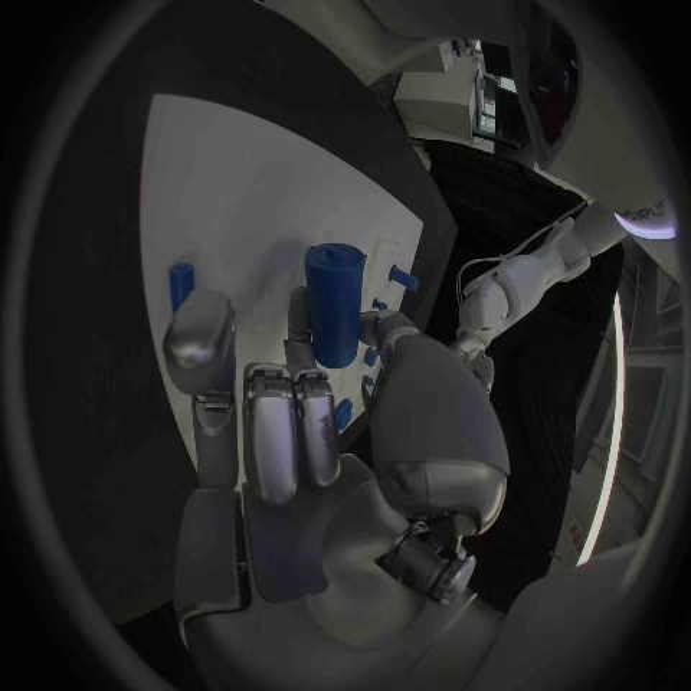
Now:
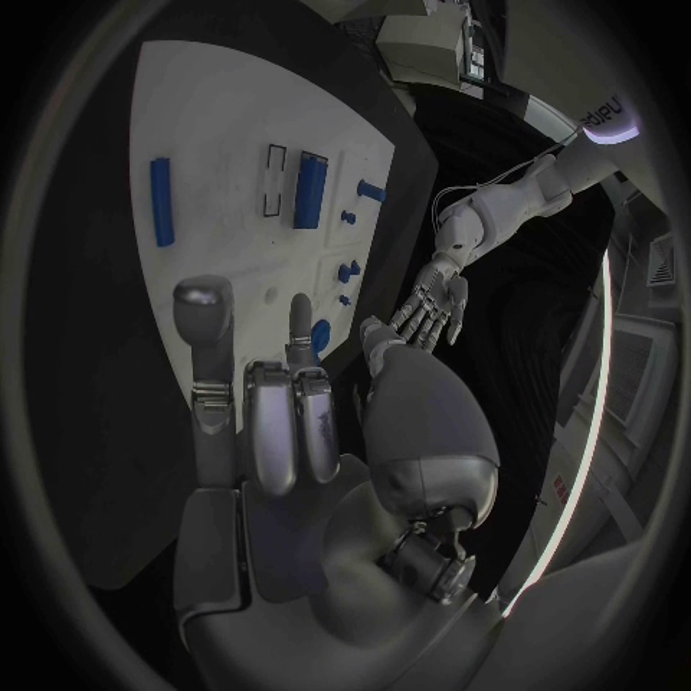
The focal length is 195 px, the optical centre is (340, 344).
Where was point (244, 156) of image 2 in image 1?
[282, 255]
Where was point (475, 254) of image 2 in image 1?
[500, 329]
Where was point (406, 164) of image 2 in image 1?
[431, 238]
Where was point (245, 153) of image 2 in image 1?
[284, 252]
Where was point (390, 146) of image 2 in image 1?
[420, 223]
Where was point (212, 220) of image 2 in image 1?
[246, 326]
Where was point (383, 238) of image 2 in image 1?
[406, 313]
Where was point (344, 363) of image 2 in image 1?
[359, 430]
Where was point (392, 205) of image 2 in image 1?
[416, 280]
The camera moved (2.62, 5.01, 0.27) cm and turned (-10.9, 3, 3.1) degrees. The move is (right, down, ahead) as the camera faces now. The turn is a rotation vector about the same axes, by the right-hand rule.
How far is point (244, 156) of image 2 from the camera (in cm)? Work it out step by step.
Match in image 1: (282, 255)
Lens distortion: too large to triangulate
Depth by eye ≈ 12.5 cm
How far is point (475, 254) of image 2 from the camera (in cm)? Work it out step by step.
Match in image 1: (500, 329)
Lens distortion: too large to triangulate
Depth by eye ≈ 33.9 cm
